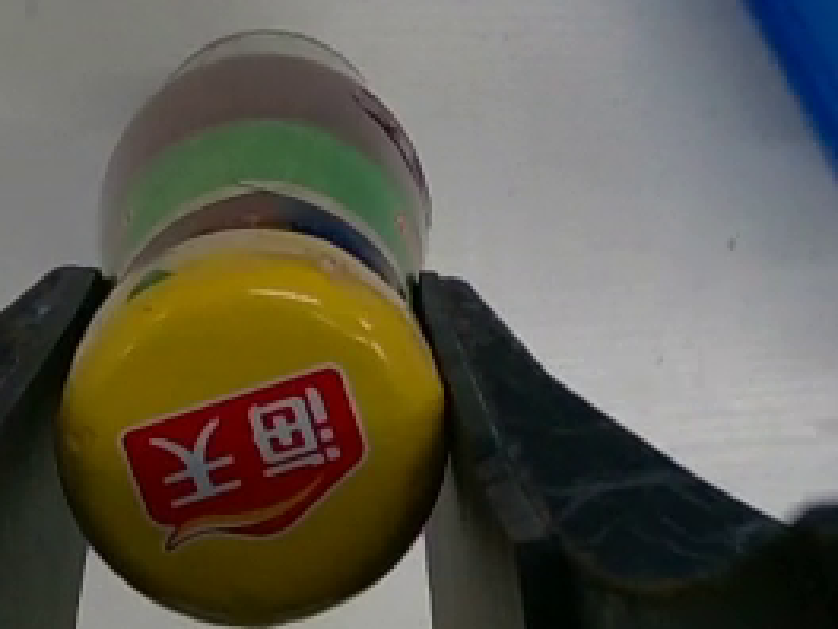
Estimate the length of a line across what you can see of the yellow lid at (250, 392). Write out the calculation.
True span ≈ 3.6 cm
Edge pixels: (250, 233), (250, 624)
Apparent span = 624 - 233 = 391 px
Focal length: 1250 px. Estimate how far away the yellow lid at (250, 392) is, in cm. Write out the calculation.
Distance from the camera = focal length * true span / apparent span = 1250 * 3.6 / 391 = 11.5 cm
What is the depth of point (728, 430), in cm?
37.3
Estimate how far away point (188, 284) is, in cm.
10.9
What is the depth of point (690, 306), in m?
0.371
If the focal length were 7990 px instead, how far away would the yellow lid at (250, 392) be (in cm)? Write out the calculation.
Distance from the camera = focal length * true span / apparent span = 7990 * 3.6 / 391 = 73.6 cm
